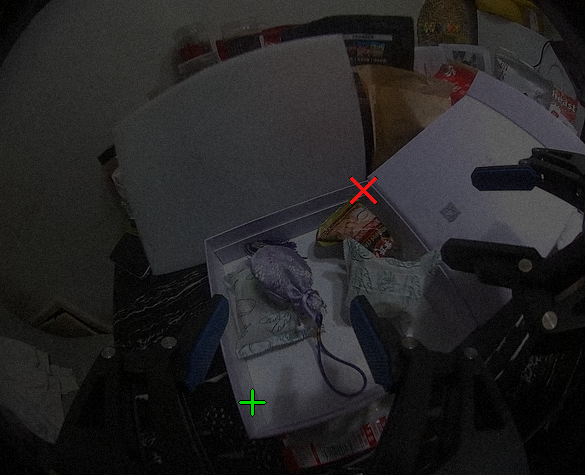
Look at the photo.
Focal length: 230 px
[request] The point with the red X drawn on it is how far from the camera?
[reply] About 28.5 centimeters.
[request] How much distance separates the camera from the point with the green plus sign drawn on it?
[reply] About 17.2 centimeters.
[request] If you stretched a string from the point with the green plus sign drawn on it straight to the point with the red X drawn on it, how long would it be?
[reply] About 28.3 centimeters.
